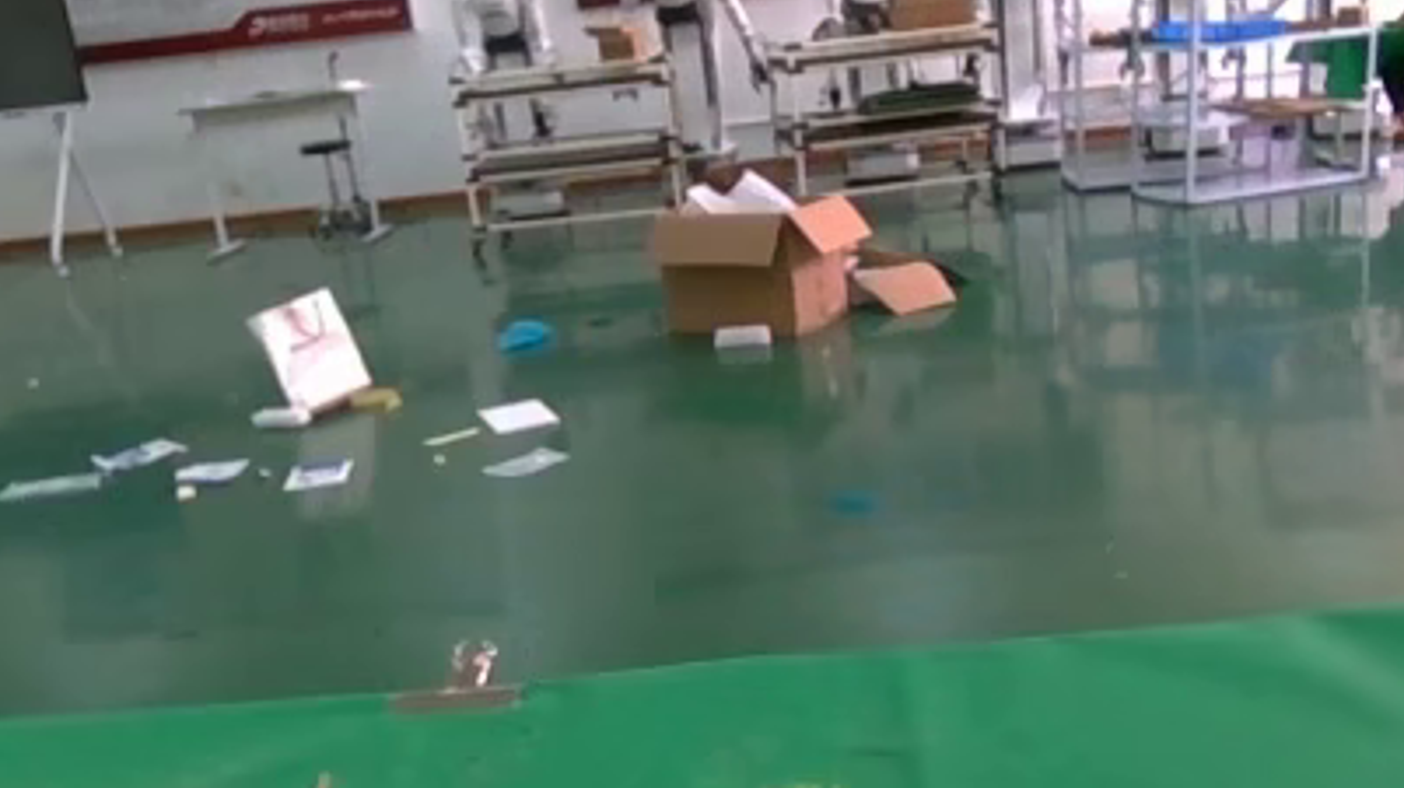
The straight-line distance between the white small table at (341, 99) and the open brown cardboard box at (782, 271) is 3.219 meters.
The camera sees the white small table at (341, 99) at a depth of 6.425 meters.
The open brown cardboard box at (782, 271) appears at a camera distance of 4.190 meters.
